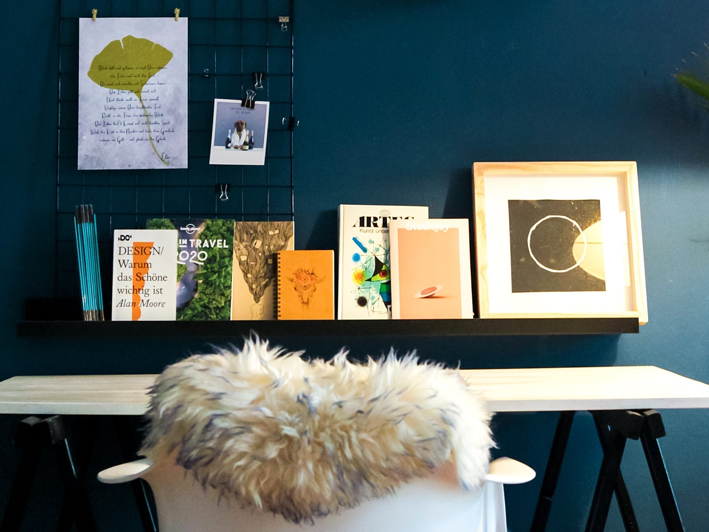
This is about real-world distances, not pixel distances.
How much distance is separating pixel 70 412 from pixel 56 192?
798 mm

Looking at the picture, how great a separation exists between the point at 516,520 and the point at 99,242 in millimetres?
1487

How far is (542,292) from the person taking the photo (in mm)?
1897

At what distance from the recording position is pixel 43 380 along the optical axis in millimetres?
1750

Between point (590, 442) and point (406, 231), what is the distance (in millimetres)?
835

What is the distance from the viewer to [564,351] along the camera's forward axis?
1.94m

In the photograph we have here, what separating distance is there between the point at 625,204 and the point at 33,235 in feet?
5.79

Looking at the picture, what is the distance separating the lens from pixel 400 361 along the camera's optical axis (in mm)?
810

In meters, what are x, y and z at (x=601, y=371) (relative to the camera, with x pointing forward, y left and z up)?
(1.82, -0.69, -0.29)

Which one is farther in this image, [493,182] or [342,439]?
[493,182]

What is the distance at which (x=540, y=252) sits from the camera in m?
1.91

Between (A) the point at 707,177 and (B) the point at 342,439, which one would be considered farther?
(A) the point at 707,177

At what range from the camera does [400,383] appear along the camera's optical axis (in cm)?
75

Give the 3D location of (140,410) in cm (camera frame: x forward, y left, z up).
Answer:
(135, 45, -31)

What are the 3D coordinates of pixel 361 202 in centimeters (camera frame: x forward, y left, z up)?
(194, -2, 19)

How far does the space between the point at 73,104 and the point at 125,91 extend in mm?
168

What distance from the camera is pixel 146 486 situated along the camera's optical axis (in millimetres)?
1808

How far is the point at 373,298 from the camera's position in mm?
1825

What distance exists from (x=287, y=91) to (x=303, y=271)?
1.87 ft

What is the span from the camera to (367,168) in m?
1.95
